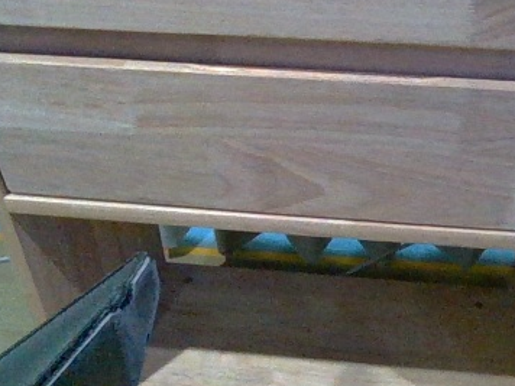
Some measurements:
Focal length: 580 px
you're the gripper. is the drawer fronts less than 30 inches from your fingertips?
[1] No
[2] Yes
2
